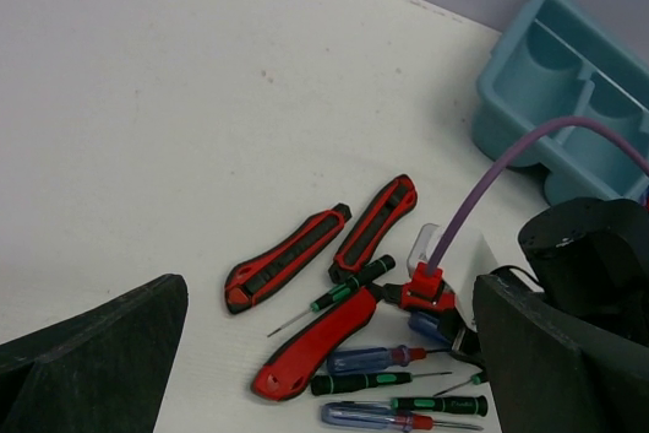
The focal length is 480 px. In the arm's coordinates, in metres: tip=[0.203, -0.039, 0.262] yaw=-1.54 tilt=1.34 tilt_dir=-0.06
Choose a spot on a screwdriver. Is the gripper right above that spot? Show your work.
Screwdriver: at (383, 263)
Spot straight below the gripper: (220, 391)
Error right in the picture ≈ 0.146 m
Error up in the picture ≈ 0.127 m
Picture right, in the arm's axes = (cos(yaw), sin(yaw)) = (cos(-1.54), sin(-1.54)) = (0.031, -1.000)
Picture up, in the arm's axes = (-sin(yaw), cos(yaw)) = (1.000, 0.031)
Move = error right * picture right + error up * picture up = 0.146 * (0.031, -1.000) + 0.127 * (1.000, 0.031) = (0.132, -0.142) m
Goal = tip + move = (0.203, -0.039) + (0.132, -0.142) = (0.335, -0.181) m
Length of the move = sqrt(0.132^2 + (-0.142)^2) = 0.194 m
Lined up (within 0.02 m)? 0.194 >= 0.02, so no
